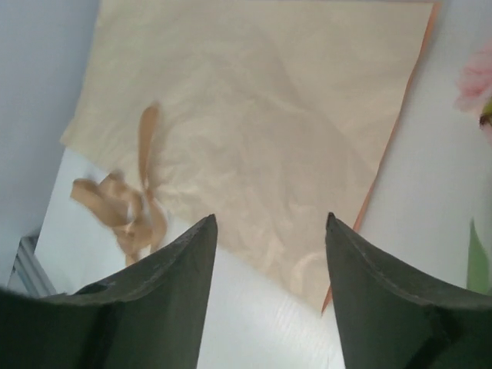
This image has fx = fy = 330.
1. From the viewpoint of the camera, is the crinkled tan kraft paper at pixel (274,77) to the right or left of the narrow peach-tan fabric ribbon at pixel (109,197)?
right
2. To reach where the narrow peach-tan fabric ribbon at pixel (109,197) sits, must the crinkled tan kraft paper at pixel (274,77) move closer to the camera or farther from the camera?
farther
